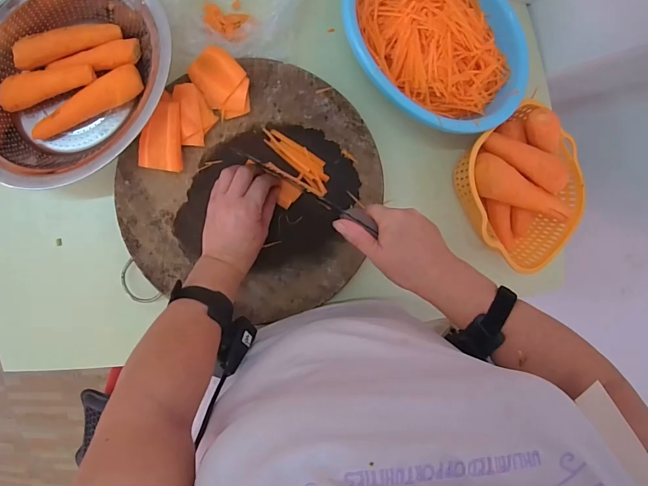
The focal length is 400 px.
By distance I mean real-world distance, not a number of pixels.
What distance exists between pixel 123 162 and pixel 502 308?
454 mm

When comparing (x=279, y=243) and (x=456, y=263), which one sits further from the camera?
(x=279, y=243)

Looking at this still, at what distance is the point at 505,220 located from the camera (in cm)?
59.2

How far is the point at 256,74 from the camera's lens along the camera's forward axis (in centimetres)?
47.9

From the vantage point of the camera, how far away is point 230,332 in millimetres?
420

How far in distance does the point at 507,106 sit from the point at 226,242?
0.421 m

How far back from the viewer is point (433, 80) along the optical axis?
1.565 ft

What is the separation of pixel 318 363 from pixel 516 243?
1.448 feet

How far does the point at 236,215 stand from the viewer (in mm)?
429

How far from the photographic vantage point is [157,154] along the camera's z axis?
441 mm

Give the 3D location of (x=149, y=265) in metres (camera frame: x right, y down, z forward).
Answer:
(-0.215, 0.028, 0.465)

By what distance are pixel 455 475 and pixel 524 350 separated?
19.4 centimetres

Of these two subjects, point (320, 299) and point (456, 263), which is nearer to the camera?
point (456, 263)

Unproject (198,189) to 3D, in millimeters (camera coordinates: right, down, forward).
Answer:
(-153, -67, 475)

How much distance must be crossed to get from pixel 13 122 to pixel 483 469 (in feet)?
2.092

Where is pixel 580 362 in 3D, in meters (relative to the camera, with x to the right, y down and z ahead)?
(0.245, 0.108, 0.311)

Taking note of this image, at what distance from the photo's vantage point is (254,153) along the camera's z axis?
18.89 inches

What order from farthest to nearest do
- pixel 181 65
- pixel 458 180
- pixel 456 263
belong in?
pixel 458 180 > pixel 181 65 > pixel 456 263

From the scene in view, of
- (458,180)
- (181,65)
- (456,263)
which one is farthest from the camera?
(458,180)

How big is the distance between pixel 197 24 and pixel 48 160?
0.873ft

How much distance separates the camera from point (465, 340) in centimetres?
38.1

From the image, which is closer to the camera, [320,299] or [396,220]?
[396,220]

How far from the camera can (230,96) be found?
45.8 cm
